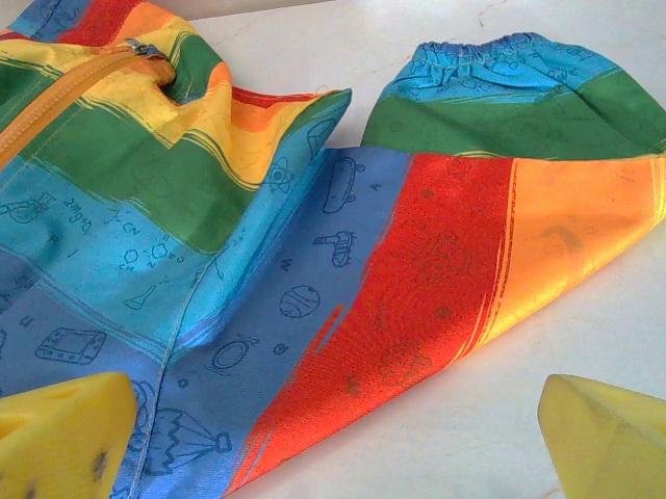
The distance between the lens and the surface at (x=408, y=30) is 324 mm.
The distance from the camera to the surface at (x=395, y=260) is 182 mm.
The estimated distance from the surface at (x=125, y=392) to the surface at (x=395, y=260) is 120 mm.
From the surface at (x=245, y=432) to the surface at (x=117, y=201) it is 175 mm.
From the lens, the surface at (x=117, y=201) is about 248 mm away.
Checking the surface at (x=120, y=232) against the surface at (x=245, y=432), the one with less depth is the surface at (x=245, y=432).
